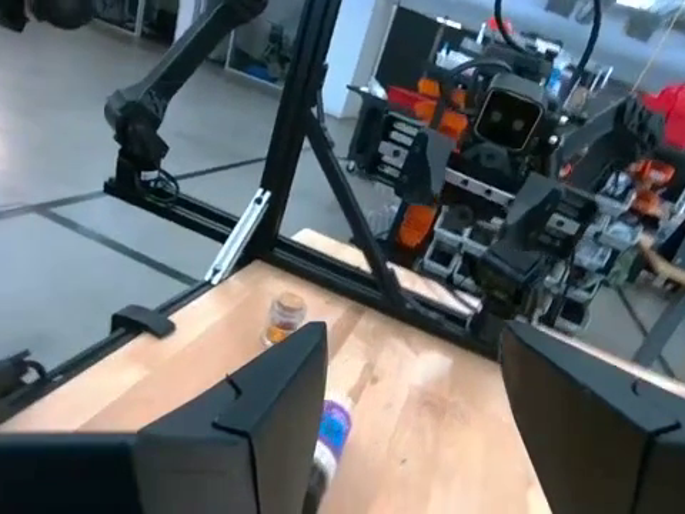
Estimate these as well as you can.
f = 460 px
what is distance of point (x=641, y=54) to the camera 4.07 m
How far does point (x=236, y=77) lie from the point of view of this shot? 5.81 m
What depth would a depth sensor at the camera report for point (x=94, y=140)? 3.33 m
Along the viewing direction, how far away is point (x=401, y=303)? 0.66 m
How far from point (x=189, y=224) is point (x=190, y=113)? 4.32 m
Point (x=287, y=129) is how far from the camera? 0.62 m
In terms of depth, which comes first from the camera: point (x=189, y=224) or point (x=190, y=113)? Point (x=189, y=224)
